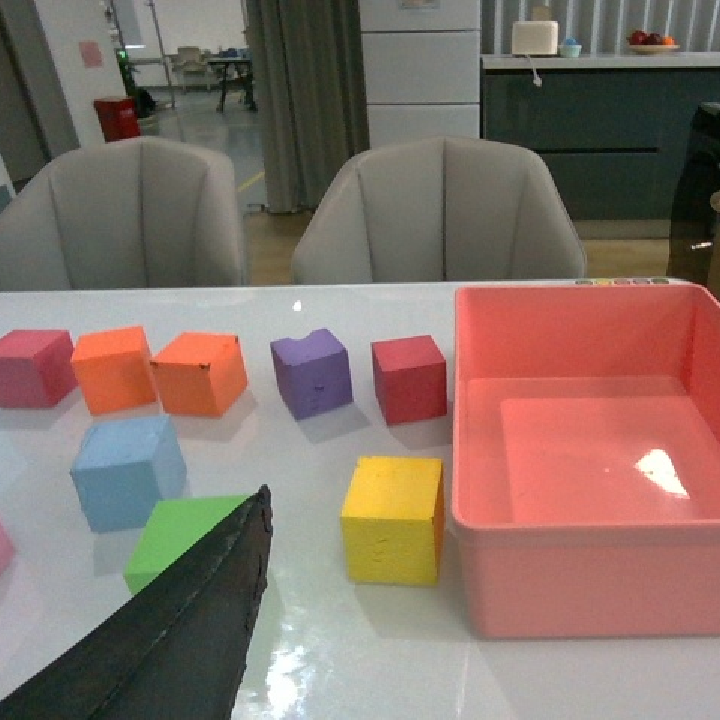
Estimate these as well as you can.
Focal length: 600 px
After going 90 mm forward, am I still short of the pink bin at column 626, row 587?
yes
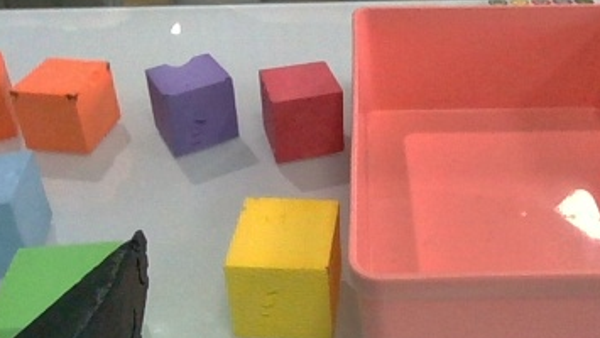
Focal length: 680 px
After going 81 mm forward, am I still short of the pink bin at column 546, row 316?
yes
